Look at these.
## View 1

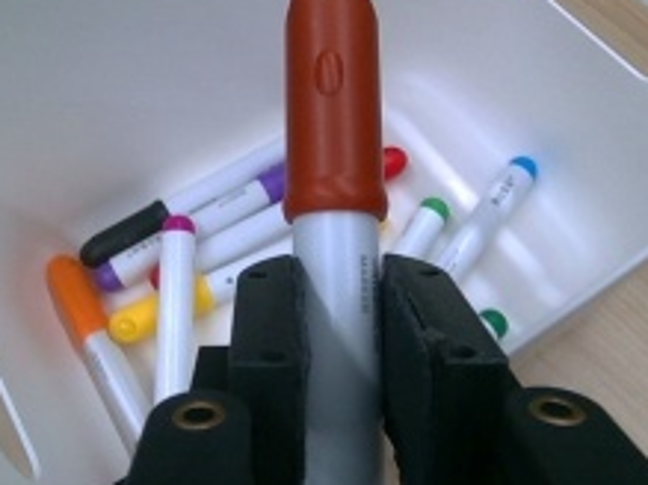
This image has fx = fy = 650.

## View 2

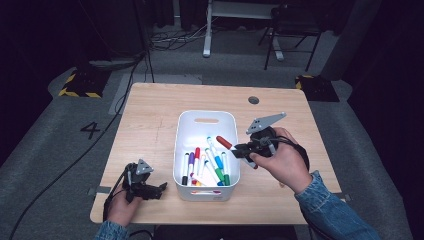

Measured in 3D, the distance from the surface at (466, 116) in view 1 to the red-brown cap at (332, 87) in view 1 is 23.8 centimeters.
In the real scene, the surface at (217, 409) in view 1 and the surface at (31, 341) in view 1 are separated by 20.9 centimeters, point to point.
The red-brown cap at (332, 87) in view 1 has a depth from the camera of 9.9 centimeters.
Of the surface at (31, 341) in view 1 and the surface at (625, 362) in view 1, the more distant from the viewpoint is the surface at (625, 362) in view 1.
